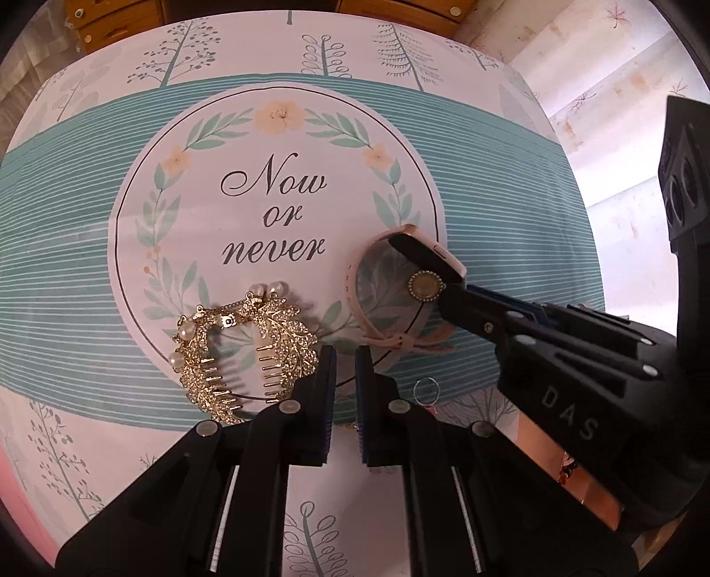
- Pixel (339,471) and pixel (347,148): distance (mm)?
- 184 millimetres.
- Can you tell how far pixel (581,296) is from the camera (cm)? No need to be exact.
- 19 centimetres.
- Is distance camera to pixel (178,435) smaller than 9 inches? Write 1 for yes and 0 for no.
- 1
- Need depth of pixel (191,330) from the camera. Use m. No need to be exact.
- 0.11 metres.
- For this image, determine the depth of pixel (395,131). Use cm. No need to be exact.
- 16 centimetres.
